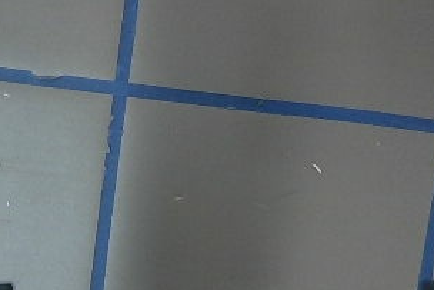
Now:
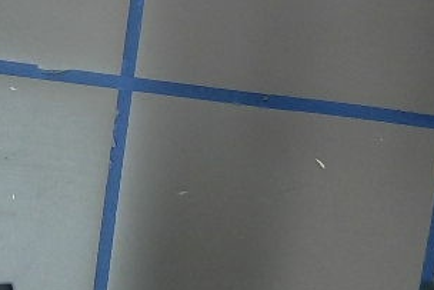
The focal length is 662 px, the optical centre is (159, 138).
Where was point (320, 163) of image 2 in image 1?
[316, 168]
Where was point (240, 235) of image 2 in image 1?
[236, 240]
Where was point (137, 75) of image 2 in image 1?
[132, 80]
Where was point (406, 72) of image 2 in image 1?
[402, 75]
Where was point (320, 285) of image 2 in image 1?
out of view
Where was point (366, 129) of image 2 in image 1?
[362, 133]
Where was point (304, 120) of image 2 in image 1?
[300, 125]
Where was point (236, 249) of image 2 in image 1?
[232, 254]
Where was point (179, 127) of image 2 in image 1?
[174, 133]
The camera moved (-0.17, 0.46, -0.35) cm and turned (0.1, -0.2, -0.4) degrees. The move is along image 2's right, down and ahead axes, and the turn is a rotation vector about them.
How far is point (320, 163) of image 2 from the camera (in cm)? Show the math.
Match in image 1: (316, 168)
Lens distortion: small
Without the rotation = (316, 168) rotated by (-0.1, 0.2, 0.4) degrees = (318, 170)
Parallax in y = 170 - 163 = 7 px, too small to triangulate
Depth by eye ~ 48.8 cm
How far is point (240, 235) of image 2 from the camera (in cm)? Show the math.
Match in image 1: (236, 240)
Lens distortion: small
Without the rotation = (236, 240) rotated by (-0.1, 0.2, 0.4) degrees = (238, 242)
Parallax in y = 242 - 235 = 7 px, too small to triangulate
Depth by eye ~ 48.9 cm
